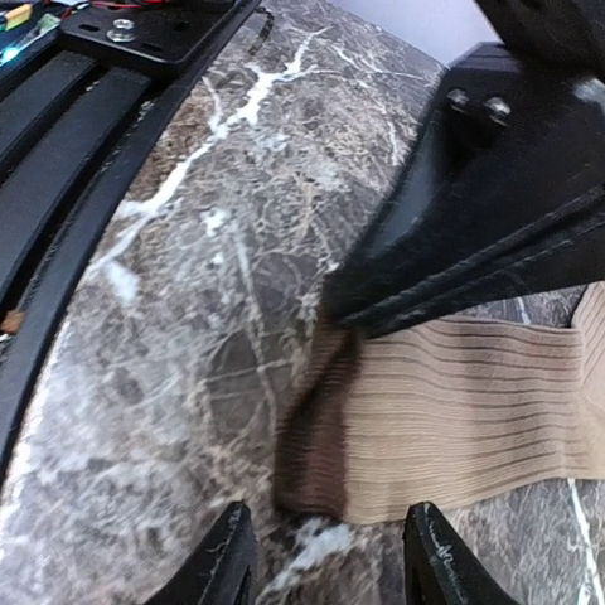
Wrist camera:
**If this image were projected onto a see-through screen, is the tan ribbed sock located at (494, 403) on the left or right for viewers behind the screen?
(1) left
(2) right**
1

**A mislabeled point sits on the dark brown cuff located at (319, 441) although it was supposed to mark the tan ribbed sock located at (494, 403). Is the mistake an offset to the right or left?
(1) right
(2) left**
2

